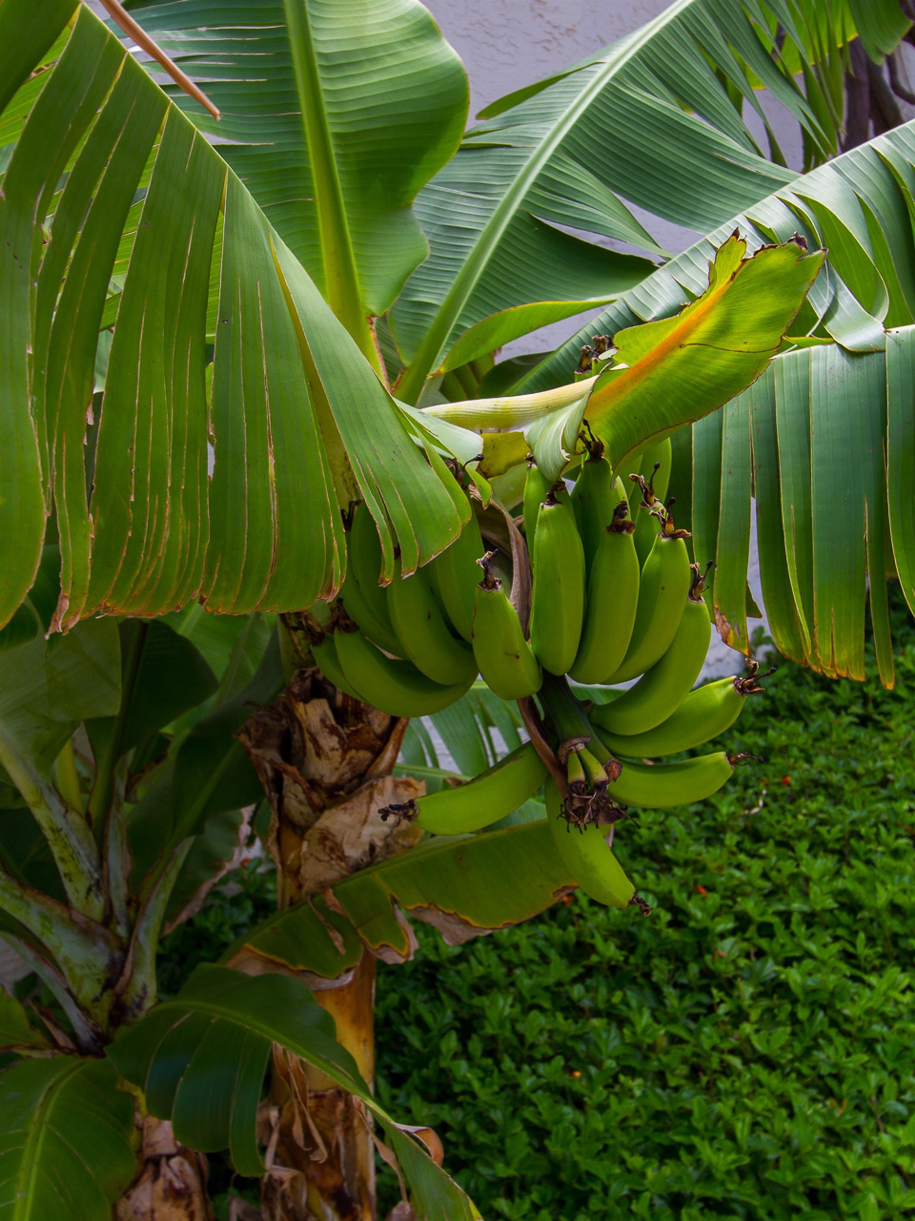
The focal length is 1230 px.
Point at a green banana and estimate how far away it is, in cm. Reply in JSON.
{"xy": [555, 587], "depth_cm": 98.2}
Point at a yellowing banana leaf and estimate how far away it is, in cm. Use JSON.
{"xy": [665, 362], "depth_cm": 99.6}
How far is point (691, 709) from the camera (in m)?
1.101
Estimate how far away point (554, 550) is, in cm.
97.5
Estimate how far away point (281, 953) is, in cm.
144.7
